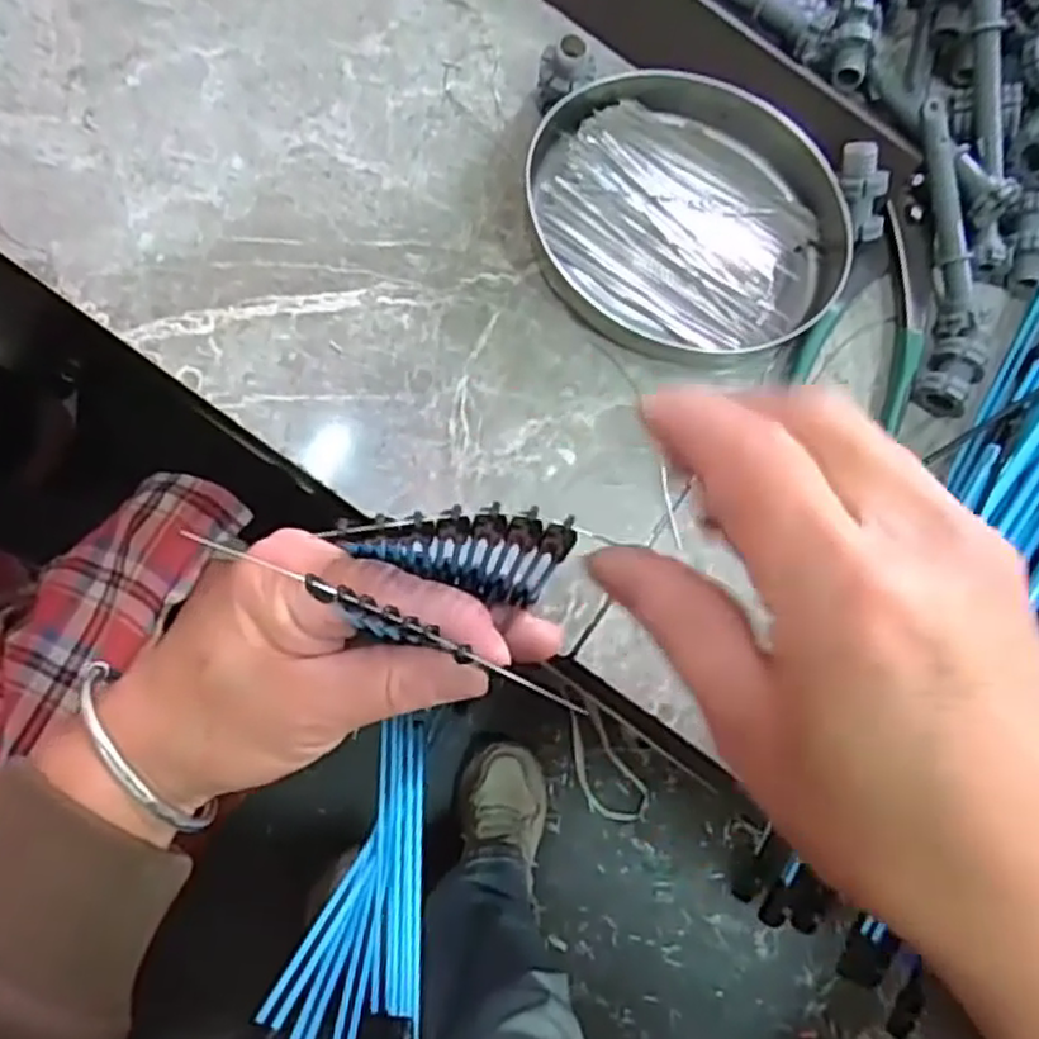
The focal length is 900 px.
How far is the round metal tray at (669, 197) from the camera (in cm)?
38.0
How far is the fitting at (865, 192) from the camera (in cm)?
37.7
